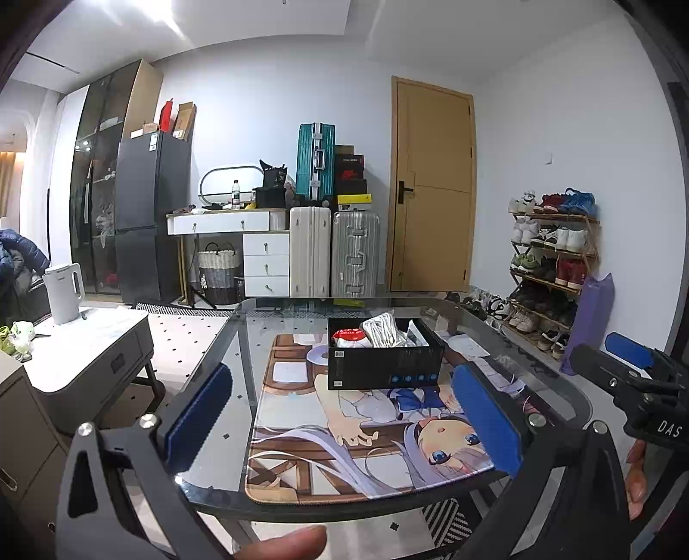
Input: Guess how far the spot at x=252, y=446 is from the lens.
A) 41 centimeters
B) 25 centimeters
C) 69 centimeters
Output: B
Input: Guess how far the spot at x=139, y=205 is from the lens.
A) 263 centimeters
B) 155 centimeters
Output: B
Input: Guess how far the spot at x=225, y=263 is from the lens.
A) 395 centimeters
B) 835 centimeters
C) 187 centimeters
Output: C
